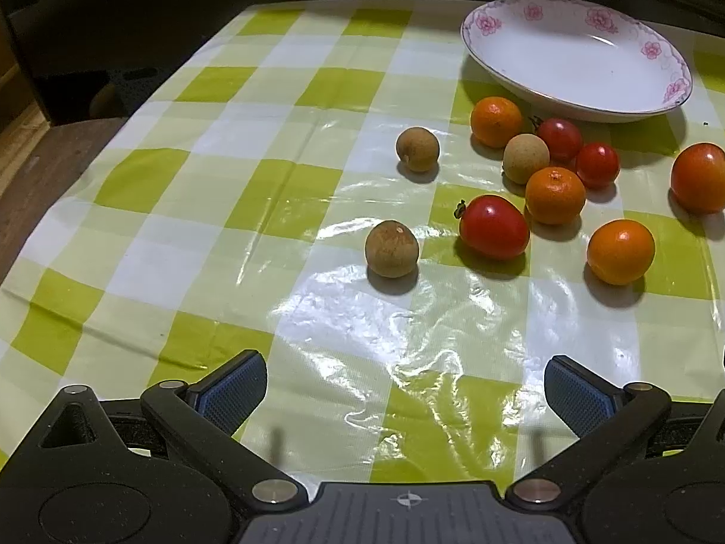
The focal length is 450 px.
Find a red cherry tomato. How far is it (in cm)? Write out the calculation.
Pixel: (493, 227)
Edges: (485, 194), (500, 261)
Size in the image = √((500 - 485)² + (261 - 194)²) = 69 px
True size ≈ 3.4 cm
Distance from the camera = focal length × true size / size in the image = 450 × 3.4 / 69 = 22.2 cm
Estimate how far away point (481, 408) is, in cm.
18.0
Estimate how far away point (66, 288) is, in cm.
20.8
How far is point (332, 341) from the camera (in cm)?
19.9
